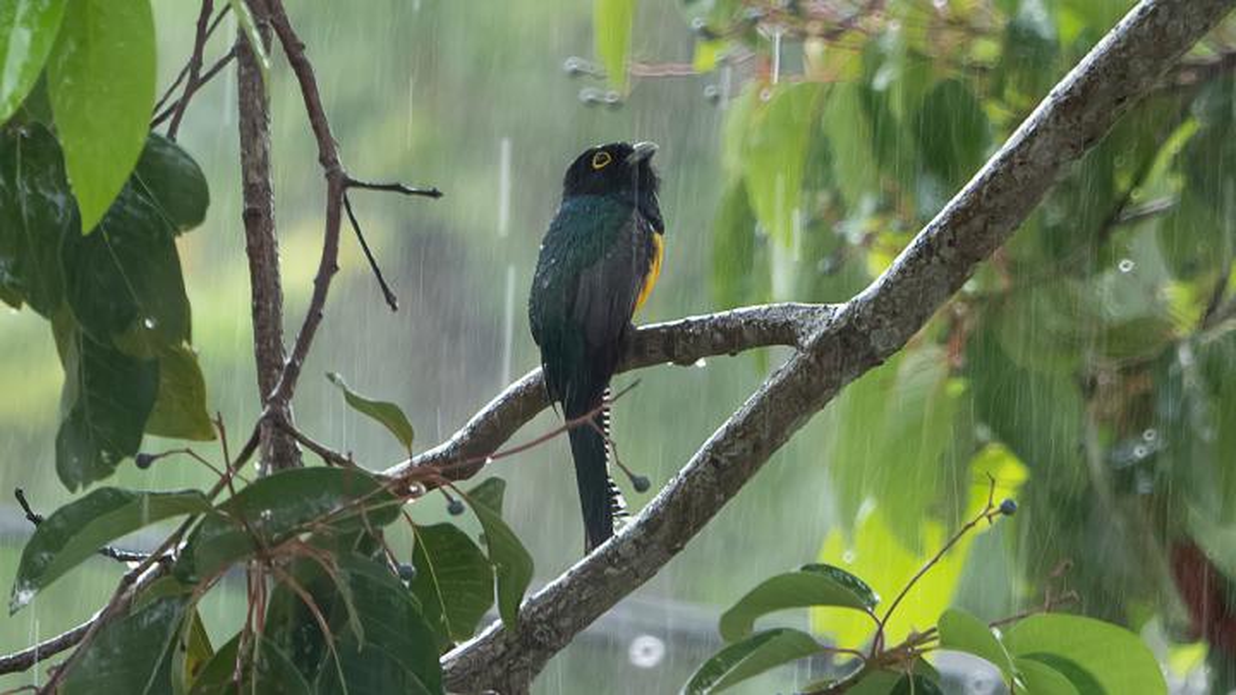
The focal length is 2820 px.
<question>How far away from the viewer does the spot at pixel (x=84, y=21) sit? Reply in plain English.</question>
<answer>99 centimeters.</answer>
<question>I need to know: is the spot at pixel (x=934, y=14) nearer the camera than the thin twig @ (x=102, y=551) is? True or false?</question>
<answer>False</answer>
<question>How far from the camera would you say the spot at pixel (x=284, y=548) is? Reply in plain English.</question>
<answer>Around 116 centimeters.</answer>
<question>In this picture, how far from the camera is the spot at pixel (x=1217, y=316)? Reply in plain English.</question>
<answer>Estimated at 174 centimeters.</answer>
